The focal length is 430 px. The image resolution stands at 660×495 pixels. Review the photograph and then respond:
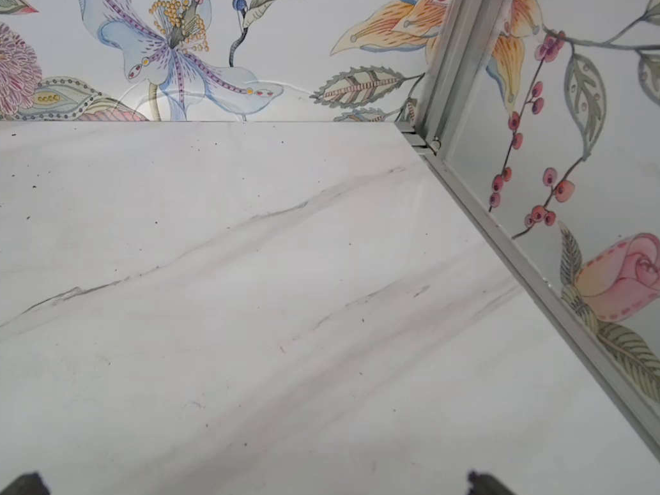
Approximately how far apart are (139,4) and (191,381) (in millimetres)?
355

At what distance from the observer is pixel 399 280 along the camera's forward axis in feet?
0.968

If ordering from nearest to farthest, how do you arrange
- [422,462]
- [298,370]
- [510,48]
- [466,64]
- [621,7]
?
1. [422,462]
2. [298,370]
3. [621,7]
4. [510,48]
5. [466,64]

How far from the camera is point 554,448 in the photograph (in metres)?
0.226

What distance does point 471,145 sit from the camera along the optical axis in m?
0.491

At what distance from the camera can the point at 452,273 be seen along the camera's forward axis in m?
0.309

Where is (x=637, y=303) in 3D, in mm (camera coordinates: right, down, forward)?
(203, 36, 334)

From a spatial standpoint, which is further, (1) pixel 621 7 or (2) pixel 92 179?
(1) pixel 621 7

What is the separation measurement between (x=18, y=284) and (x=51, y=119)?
0.845 ft

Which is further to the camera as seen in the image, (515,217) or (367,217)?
(515,217)

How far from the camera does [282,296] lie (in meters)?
0.263

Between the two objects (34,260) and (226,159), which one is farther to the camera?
(226,159)

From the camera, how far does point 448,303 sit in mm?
287

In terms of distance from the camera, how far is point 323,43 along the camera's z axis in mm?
461

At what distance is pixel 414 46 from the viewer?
0.486 m

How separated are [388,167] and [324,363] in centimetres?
21.9

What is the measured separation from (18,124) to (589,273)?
1.633ft

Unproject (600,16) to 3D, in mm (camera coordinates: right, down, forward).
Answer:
(190, -156, 354)

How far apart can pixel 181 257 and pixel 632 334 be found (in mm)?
312

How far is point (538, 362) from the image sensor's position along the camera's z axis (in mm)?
265

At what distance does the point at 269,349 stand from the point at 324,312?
4.4cm

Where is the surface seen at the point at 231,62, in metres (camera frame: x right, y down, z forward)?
(-0.106, -0.184, 0.447)

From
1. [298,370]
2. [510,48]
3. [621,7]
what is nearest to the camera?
[298,370]
